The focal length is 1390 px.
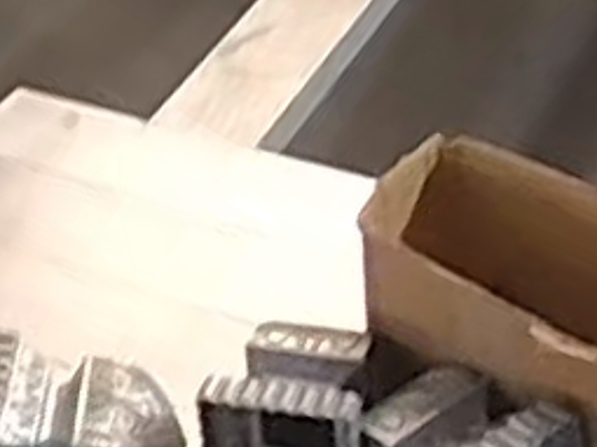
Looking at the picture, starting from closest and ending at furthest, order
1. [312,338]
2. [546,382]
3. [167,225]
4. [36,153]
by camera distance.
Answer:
1. [546,382]
2. [312,338]
3. [167,225]
4. [36,153]

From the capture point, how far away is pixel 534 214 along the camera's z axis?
96.4 centimetres

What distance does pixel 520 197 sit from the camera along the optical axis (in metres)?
0.963

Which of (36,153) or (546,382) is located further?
(36,153)

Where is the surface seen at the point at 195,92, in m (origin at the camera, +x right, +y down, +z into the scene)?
(-0.124, -0.158, 1.674)

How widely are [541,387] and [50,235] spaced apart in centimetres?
46.7

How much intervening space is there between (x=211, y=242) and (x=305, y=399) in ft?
0.938

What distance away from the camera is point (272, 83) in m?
1.666

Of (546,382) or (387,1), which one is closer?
(546,382)

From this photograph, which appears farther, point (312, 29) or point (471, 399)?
point (312, 29)

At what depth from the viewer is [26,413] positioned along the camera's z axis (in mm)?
928

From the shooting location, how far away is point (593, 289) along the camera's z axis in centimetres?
96.4

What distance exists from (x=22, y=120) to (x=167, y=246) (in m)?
0.258

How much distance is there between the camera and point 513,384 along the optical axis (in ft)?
2.945

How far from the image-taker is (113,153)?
1.290 meters

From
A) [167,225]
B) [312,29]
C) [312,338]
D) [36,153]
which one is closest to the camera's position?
[312,338]

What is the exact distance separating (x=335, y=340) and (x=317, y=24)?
85.2 centimetres

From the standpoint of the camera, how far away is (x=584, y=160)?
2.898 m

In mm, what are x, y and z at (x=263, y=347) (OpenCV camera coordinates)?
(-24, 85, 959)

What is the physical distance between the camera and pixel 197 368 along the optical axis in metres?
1.107

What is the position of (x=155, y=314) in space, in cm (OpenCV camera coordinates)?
(-11.6, 7.4, 112.5)

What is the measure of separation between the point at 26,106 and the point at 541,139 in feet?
5.764

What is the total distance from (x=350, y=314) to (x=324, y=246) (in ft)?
0.265
